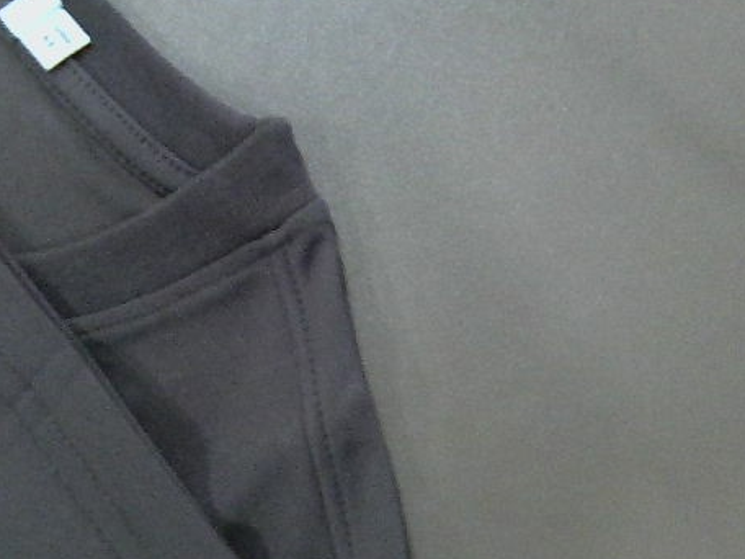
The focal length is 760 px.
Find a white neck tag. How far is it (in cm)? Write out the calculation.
Pixel: (49, 26)
Opposite edges: (22, 43), (66, 10)
Apparent size = √((66 - 22)² + (43 - 10)²) = 55 px
True size ≈ 1.3 cm
Distance = focal length · true size / apparent size = 760 · 1.3 / 55 = 18.0 cm
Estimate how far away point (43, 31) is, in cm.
17.0
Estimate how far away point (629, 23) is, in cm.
15.5
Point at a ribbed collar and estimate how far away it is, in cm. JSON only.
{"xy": [196, 219], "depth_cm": 16.3}
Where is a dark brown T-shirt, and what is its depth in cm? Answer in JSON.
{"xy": [278, 417], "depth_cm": 16.0}
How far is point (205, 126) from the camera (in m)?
0.164
